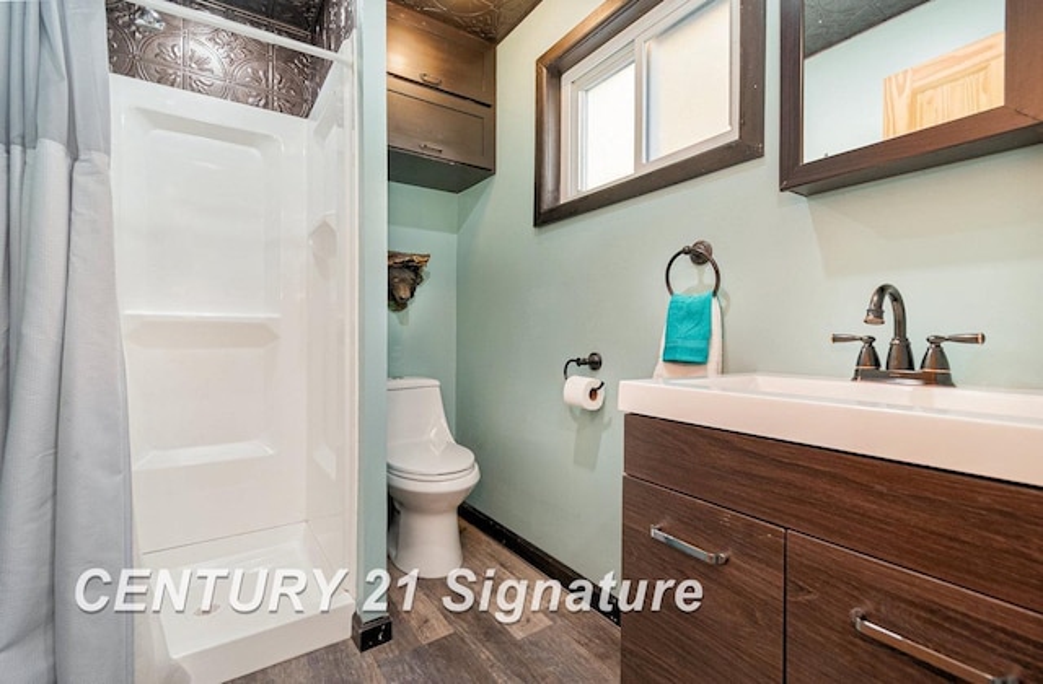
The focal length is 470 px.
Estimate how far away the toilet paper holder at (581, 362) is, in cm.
169.5
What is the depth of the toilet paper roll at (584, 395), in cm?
160.8
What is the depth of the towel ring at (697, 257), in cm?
134.5
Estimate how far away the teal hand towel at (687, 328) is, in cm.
129.5
